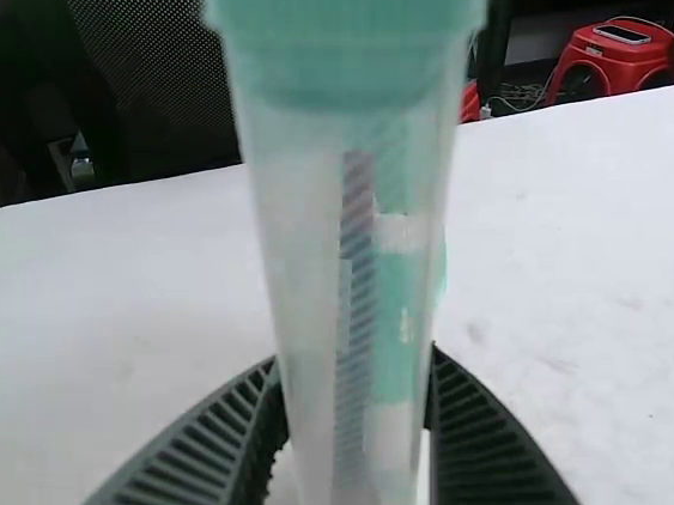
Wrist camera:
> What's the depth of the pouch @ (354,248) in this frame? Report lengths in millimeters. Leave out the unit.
89
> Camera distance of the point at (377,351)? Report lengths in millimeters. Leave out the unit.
101
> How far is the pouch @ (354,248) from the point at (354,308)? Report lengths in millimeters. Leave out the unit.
12
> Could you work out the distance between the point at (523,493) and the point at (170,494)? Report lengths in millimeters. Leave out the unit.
54
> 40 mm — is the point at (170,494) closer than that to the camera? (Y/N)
N.
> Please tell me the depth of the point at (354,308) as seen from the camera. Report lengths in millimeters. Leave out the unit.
95
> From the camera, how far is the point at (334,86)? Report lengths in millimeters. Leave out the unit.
77
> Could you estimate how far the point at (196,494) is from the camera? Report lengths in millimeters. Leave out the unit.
84
